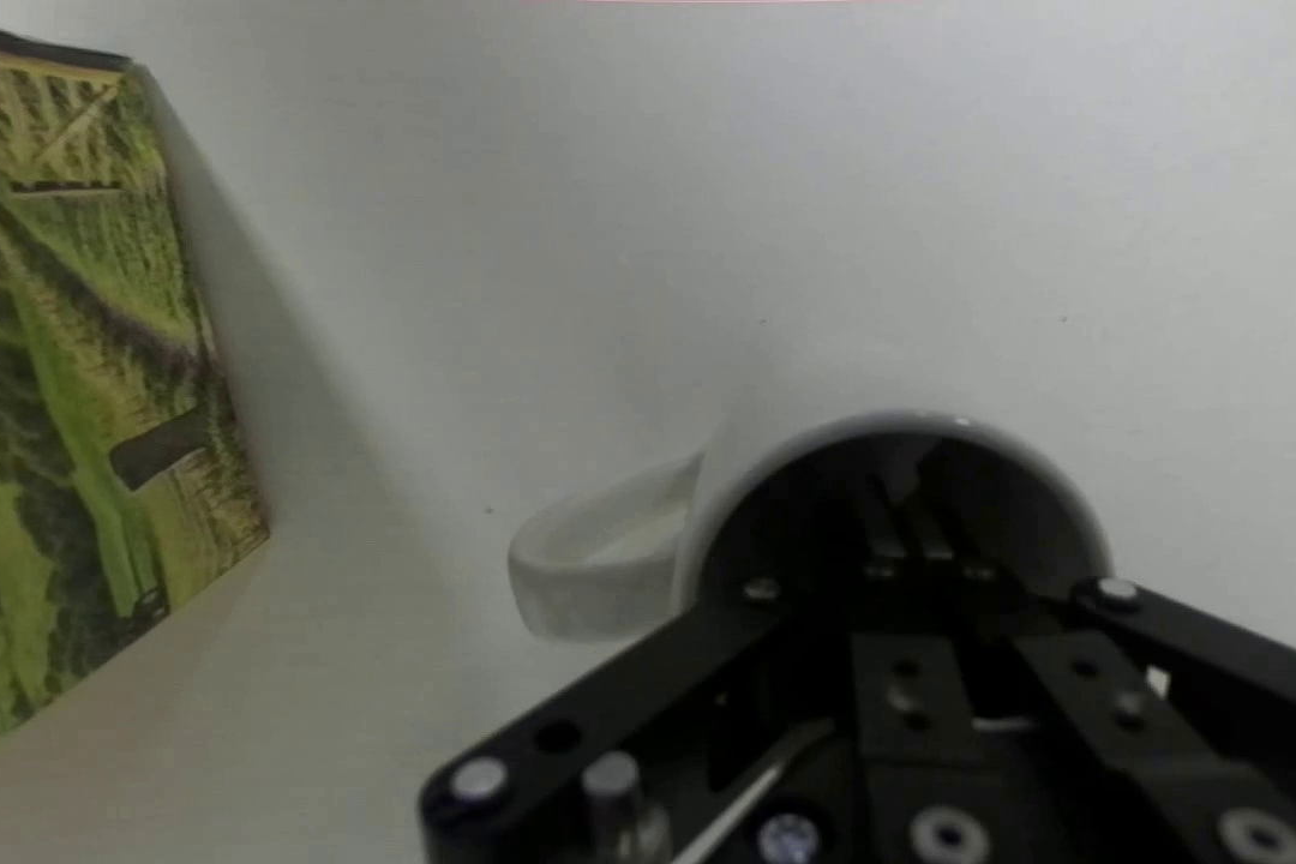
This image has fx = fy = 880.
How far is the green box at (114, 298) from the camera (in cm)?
20.2
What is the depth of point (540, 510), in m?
0.25
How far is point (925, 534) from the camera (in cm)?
14.2
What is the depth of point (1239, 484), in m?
0.24
